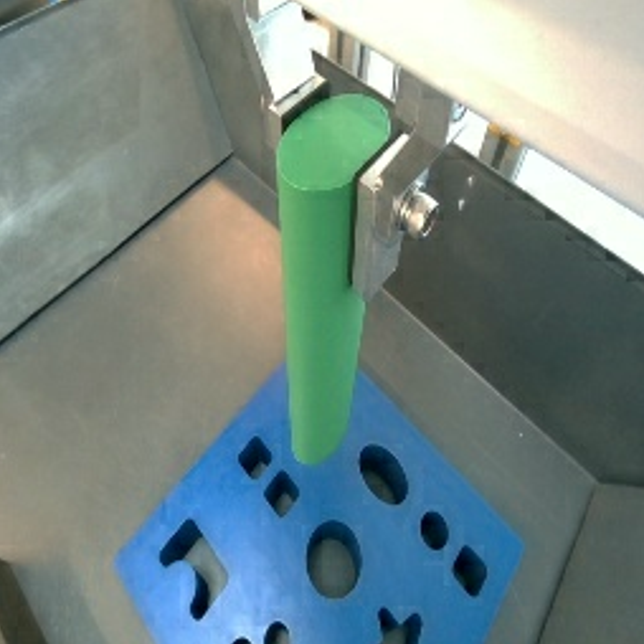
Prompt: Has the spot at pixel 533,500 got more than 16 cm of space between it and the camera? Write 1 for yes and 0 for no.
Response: 1

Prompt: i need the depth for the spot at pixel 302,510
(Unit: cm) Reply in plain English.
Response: Its depth is about 32 cm.

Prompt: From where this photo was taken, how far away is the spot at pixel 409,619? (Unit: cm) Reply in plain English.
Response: 30 cm, roughly.

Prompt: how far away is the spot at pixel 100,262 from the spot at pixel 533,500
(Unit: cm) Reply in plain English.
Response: Straight line: 52 cm.

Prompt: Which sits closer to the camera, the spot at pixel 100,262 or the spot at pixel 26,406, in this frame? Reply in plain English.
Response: That's the spot at pixel 26,406.

